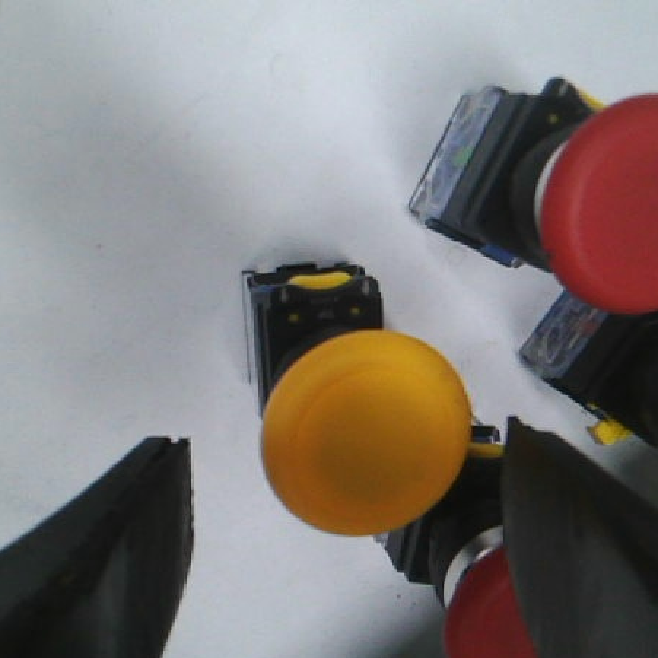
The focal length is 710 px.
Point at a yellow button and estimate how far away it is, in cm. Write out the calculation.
Location: (366, 432)
Endpoints: (263, 433), (470, 433)
Size in pixels = 470 − 263 = 207 px
True size ≈ 3.8 cm
Distance from the camera = focal length × true size / size in pixels = 710 × 3.8 / 207 = 13.0 cm
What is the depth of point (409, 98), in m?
0.189
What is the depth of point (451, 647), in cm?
14.6
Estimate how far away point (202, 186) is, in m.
0.182
